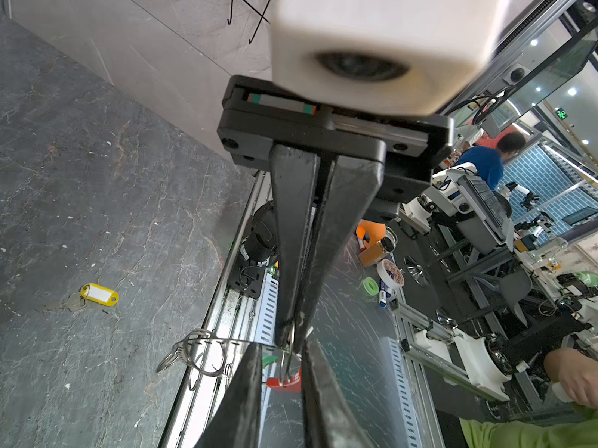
Quick one: the red sleeve at pixel (285,382) nearer the lens than the floor at pixel (40,154)?
Yes.
Which is farther away in this picture, pixel (67,196) or pixel (230,400)?
Pixel (67,196) is further.
Next: the yellow-tagged key at pixel (110,298) or pixel (383,128), which is closer to the camera?
Pixel (383,128) is nearer.
If I'm looking through this camera, how far away is pixel (540,269)?
Its depth is about 257 centimeters.
What distance is pixel (416,193) from the camera at?
Looks like 13 centimeters.
Judging from the image, how far is pixel (410,327) from the yellow-tagged key at pixel (110,298)?
About 76 centimeters.
In this picture, how far from the camera is pixel (84,430)?
Roughly 28 centimeters from the viewpoint.
how far is it the red sleeve at pixel (285,382) to the floor at pixel (40,154)
About 58 centimeters.
